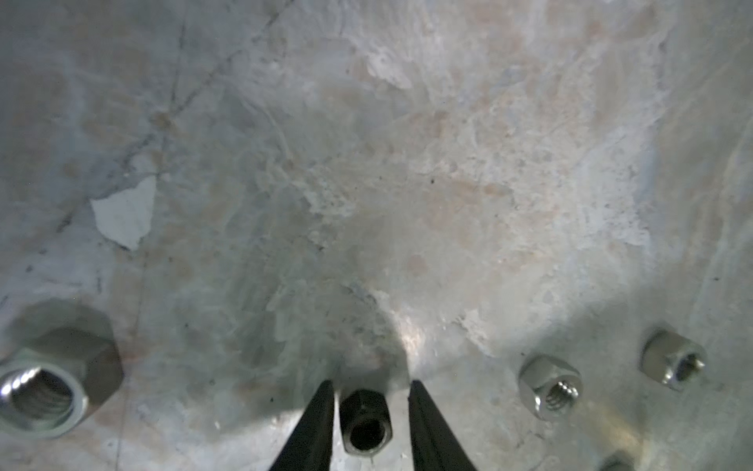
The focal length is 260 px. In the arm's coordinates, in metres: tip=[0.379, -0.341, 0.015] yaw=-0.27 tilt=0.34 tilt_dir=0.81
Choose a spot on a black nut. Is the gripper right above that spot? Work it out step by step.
Black nut: at (365, 422)
Spot straight below the gripper: (369, 394)
Gap right in the image: about -0.002 m
Gap up in the image: about -0.008 m
Image right, in the arm's axes = (cos(yaw), sin(yaw)) = (cos(-0.27), sin(-0.27)) = (0.964, -0.267)
Image up, in the arm's axes = (-sin(yaw), cos(yaw)) = (0.267, 0.964)
Move = gap right * image right + gap up * image up = -0.002 * (0.964, -0.267) + (-0.008) * (0.267, 0.964) = (-0.004, -0.007) m
Goal = tip + move = (0.379, -0.341) + (-0.004, -0.007) = (0.375, -0.348) m
Length of the move = sqrt((-0.004)^2 + (-0.007)^2) = 0.008 m
Lined up (within 0.02 m)? 0.008 < 0.02, so yes
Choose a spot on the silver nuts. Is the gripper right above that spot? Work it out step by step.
Silver nuts: at (550, 393)
Spot straight below the gripper: (369, 394)
Gap right in the image: about 0.074 m
Gap up in the image: about -0.010 m
Image right, in the arm's axes = (cos(yaw), sin(yaw)) = (cos(-0.27), sin(-0.27)) = (0.964, -0.267)
Image up, in the arm's axes = (-sin(yaw), cos(yaw)) = (0.267, 0.964)
Move = gap right * image right + gap up * image up = 0.074 * (0.964, -0.267) + (-0.010) * (0.267, 0.964) = (0.069, -0.029) m
Goal = tip + move = (0.379, -0.341) + (0.069, -0.029) = (0.448, -0.370) m
Length of the move = sqrt(0.069^2 + (-0.029)^2) = 0.075 m
Lined up (within 0.02 m)? 0.075 >= 0.02, so no
